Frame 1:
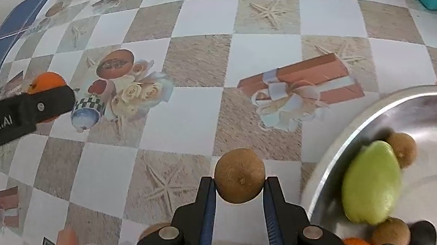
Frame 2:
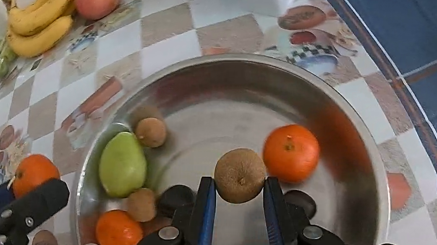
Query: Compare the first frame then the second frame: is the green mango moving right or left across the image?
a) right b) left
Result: b
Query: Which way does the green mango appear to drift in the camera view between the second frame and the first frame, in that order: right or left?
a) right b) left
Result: a
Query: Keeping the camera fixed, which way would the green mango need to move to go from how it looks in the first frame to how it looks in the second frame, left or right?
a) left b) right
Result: a
